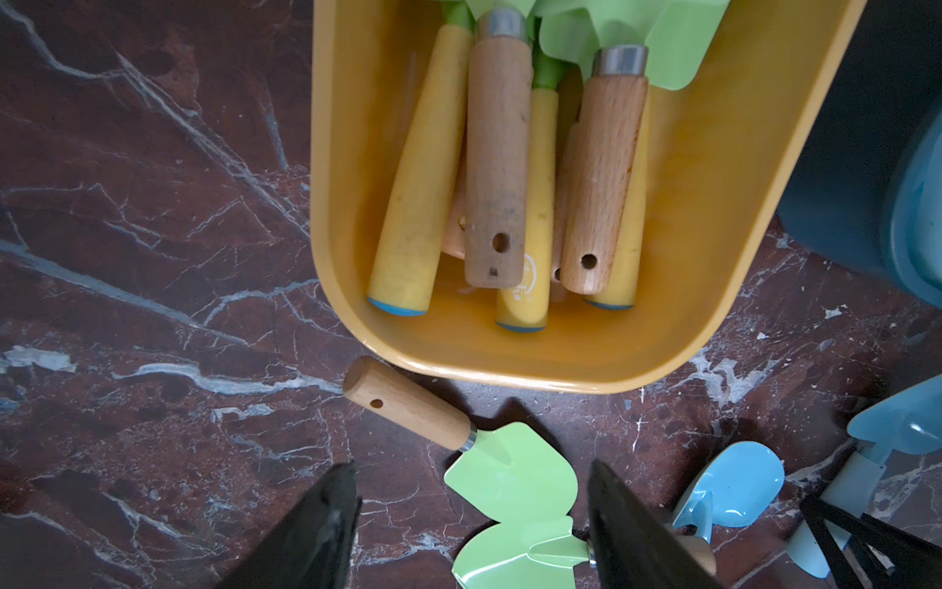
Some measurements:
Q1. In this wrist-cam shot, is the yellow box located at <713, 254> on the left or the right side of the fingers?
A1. right

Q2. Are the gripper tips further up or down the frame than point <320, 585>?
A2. up

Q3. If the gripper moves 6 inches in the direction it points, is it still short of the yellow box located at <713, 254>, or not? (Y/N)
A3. N

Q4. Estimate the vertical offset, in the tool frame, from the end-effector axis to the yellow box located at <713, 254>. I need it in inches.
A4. up: 1.5 inches

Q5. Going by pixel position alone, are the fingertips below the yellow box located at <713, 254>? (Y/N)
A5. Y

